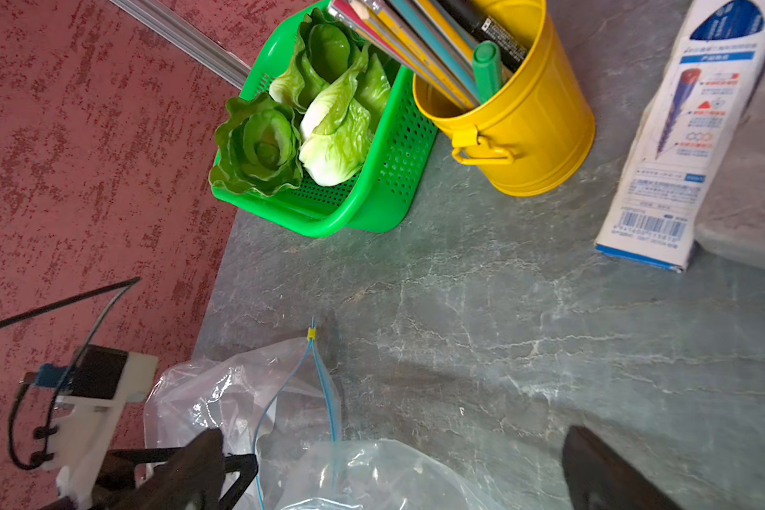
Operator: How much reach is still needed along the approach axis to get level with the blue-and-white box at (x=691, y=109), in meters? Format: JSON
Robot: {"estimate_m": 0.173}
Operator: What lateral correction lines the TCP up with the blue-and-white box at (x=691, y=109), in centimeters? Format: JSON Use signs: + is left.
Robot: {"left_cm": -18.9}
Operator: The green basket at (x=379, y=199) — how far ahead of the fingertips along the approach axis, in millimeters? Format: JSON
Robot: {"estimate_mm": 255}
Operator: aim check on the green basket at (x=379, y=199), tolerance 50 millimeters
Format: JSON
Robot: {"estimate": true}
